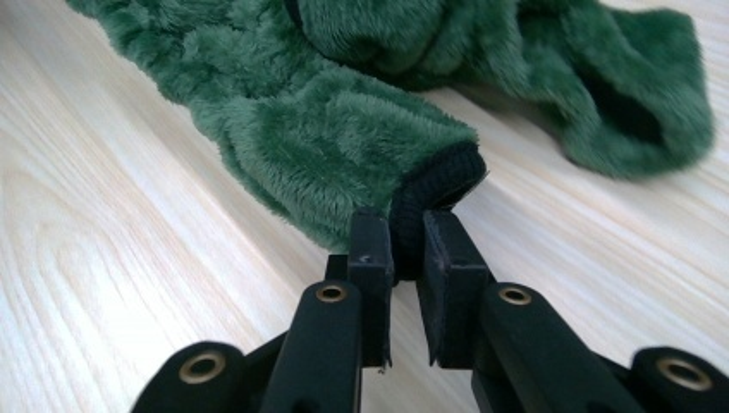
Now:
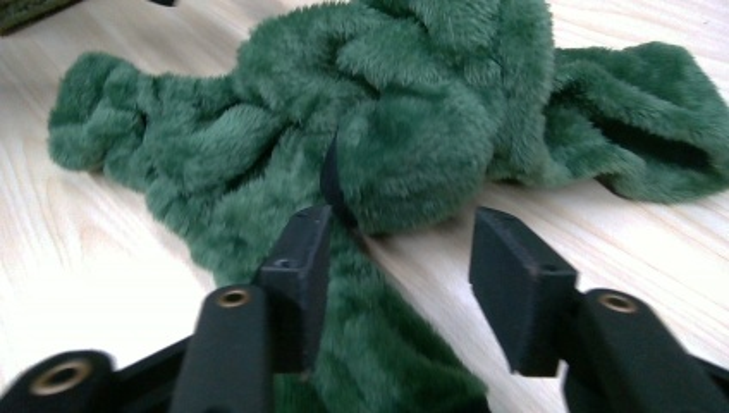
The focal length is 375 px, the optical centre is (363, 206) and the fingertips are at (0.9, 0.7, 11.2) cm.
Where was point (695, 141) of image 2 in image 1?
[642, 97]
